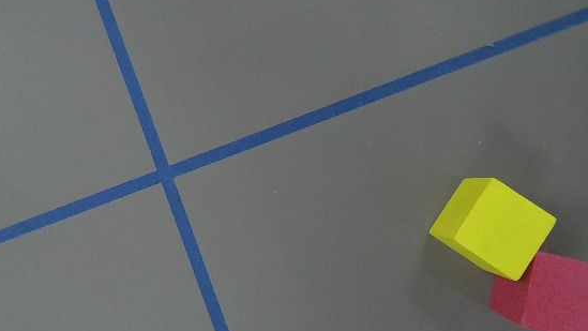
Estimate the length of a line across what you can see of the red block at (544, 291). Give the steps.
Physical size ≈ 4.8 cm
Edges: (536, 329), (553, 255)
Size in pixels = √((553 - 536)² + (329 - 255)²) = 76 px
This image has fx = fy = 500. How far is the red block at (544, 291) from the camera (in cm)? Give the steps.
Depth = focal length · physical size / size in pixels = 500 · 4.8 / 76 = 31.6 cm
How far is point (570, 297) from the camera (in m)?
0.314
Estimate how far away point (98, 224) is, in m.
0.382
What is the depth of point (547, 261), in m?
0.319
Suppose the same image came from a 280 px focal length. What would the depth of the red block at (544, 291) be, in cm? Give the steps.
Depth = focal length · physical size / size in pixels = 280 · 4.8 / 76 = 17.7 cm
